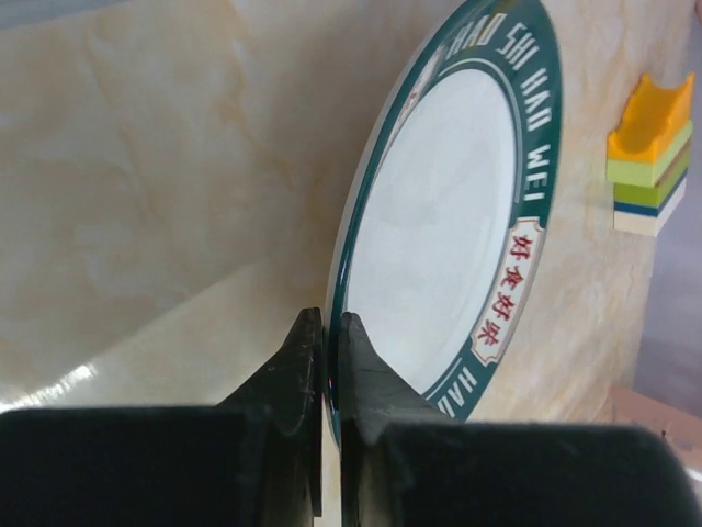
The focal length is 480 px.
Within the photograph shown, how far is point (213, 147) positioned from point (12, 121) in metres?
0.052

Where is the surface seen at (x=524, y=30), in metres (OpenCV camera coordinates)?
(0.065, -0.087, 0.179)

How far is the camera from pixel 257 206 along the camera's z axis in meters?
0.159

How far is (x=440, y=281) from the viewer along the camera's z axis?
0.720ft

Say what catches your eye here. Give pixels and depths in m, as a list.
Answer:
- green-rimmed plate (439, 220): 0.203 m

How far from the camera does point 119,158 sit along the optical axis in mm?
125

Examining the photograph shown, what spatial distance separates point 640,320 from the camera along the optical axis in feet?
1.869

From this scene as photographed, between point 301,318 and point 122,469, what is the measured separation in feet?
0.341

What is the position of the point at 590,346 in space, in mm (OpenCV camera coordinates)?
(227, 79, 458)

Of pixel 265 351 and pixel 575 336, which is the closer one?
pixel 265 351

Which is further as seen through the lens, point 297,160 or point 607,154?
point 607,154

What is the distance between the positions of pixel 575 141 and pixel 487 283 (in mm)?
138

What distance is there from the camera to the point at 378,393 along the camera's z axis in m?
0.084

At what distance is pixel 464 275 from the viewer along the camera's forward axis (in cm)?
23.3

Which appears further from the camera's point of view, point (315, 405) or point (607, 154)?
point (607, 154)

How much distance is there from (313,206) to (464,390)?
13.1 cm

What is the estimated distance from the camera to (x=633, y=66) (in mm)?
352

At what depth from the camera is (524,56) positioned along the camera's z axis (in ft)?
0.618
